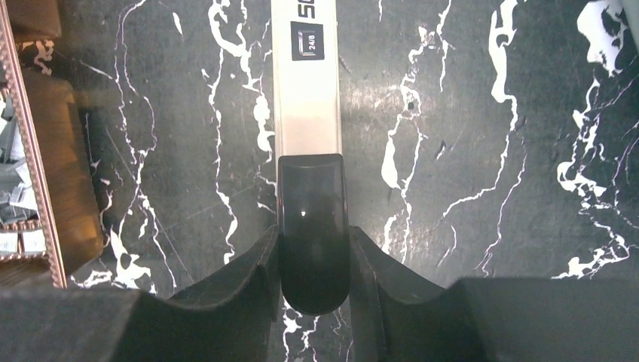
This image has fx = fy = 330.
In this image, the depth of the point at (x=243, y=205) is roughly 18.1 centimetres.
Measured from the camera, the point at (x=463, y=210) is 18.3 centimetres away.
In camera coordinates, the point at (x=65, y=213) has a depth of 14.3 centimetres.
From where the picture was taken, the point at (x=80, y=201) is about 15.6 centimetres away.
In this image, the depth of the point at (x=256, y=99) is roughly 17.2 centimetres.
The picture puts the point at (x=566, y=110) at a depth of 17.5 centimetres.
